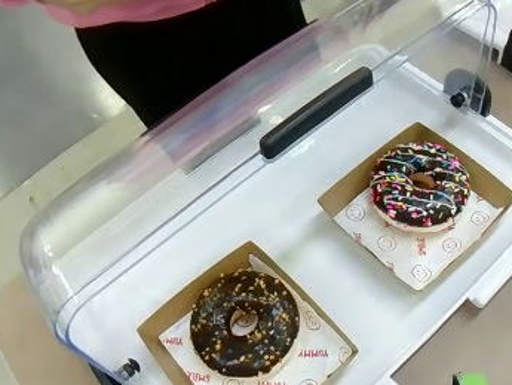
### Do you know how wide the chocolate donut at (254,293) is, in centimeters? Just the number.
9.2

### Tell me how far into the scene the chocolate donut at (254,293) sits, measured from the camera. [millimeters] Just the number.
441

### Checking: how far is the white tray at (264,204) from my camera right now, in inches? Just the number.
20.8

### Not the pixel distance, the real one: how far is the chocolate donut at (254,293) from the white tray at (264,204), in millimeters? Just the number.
117

